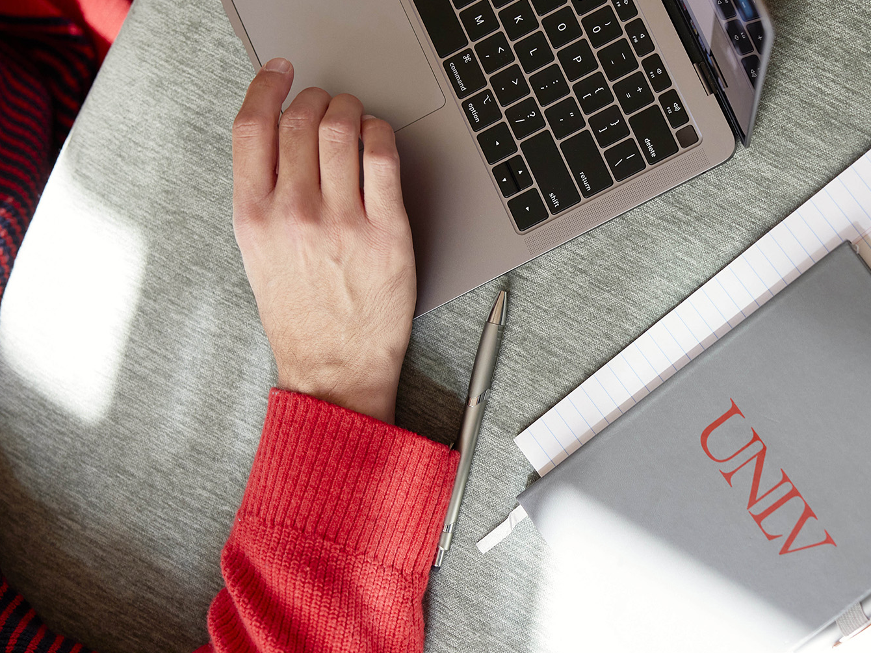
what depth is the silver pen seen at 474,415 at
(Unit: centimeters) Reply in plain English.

The camera sees the silver pen seen at 474,415 at a depth of 48.1 cm.

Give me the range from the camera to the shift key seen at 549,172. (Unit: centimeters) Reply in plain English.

The shift key seen at 549,172 is at a depth of 46.8 cm.

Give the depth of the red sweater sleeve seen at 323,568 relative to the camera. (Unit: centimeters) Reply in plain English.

Along the camera's viewing axis, the red sweater sleeve seen at 323,568 is 48.0 cm out.

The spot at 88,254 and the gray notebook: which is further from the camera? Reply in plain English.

Comparing the spot at 88,254 with the gray notebook, the object at greater depth is the spot at 88,254.

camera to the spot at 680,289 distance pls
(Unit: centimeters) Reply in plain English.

The distance from the camera to the spot at 680,289 is 47.2 cm.

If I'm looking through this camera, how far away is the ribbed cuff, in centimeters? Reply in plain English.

In this image, the depth of the ribbed cuff is roughly 48.3 cm.

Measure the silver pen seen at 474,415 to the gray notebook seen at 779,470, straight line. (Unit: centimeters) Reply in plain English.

The distance from the silver pen seen at 474,415 to the gray notebook seen at 779,470 is 15.8 cm.

